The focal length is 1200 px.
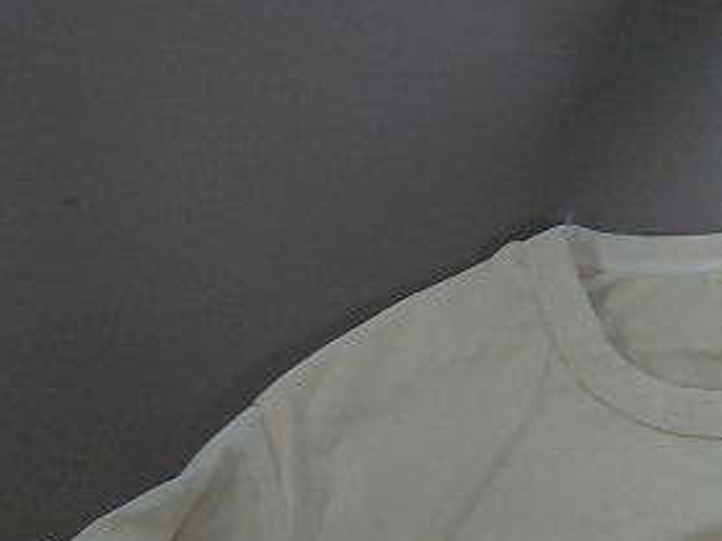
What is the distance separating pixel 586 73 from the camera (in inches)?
19.36

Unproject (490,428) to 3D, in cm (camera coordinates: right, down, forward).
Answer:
(4.8, 5.9, 44.8)

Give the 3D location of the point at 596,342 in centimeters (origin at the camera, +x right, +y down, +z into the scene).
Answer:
(9.0, 2.8, 45.3)

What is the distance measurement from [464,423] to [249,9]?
19.5 centimetres

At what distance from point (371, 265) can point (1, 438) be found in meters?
0.149

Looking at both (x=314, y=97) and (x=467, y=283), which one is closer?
(x=467, y=283)

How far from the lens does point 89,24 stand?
0.513 m

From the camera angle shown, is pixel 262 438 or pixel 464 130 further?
pixel 464 130

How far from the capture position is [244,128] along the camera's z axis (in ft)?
1.621

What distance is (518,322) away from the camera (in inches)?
18.03

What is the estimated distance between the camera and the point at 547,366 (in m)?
0.453

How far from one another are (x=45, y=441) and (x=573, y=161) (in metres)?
0.227

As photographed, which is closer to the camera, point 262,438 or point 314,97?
point 262,438

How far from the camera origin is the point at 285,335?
467mm

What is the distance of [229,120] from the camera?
495mm

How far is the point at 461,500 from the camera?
0.440 m

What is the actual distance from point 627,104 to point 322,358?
0.162 metres

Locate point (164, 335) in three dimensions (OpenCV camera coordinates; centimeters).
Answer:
(-7.3, 2.5, 47.0)

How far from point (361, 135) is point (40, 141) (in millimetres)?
125

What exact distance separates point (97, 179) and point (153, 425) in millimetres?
102

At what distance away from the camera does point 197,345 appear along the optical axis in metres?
0.467
